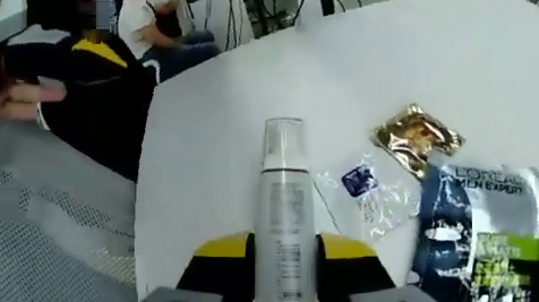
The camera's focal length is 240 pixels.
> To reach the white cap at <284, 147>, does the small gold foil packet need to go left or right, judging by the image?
left
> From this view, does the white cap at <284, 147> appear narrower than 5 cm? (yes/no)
yes
